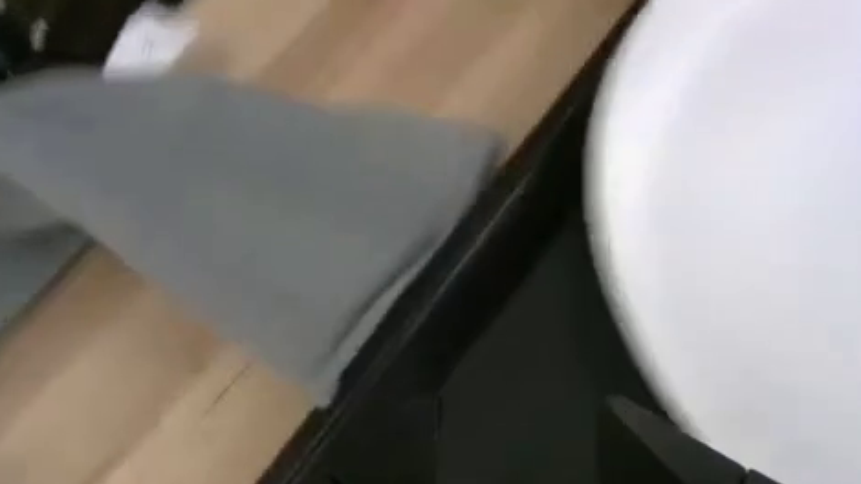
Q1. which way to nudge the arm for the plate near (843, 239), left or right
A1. Right.

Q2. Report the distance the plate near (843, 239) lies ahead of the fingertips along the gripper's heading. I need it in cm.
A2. Something like 8.7 cm.

